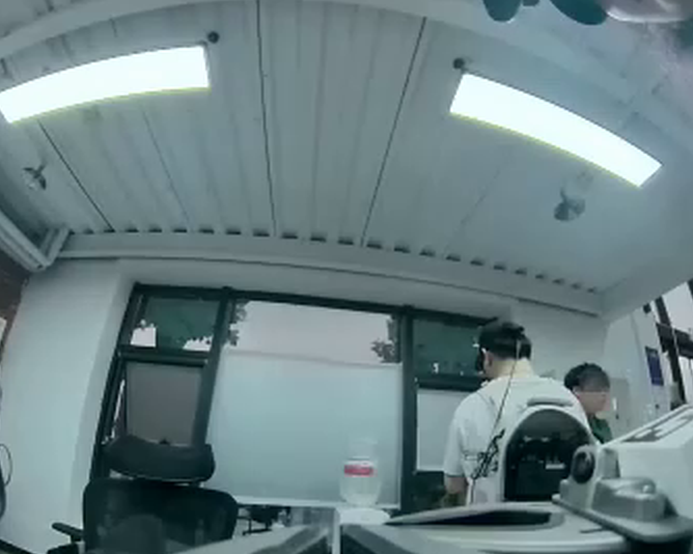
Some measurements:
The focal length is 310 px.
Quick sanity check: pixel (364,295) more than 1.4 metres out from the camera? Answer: yes
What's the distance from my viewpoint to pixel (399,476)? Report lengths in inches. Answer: roughly 82.2 inches
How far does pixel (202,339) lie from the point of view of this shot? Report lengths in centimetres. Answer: roughly 249.5 centimetres
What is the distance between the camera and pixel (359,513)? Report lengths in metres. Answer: roughly 1.414 metres
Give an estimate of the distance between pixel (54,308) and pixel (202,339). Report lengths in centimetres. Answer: roughly 139.6 centimetres
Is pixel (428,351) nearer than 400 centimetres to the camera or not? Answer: yes
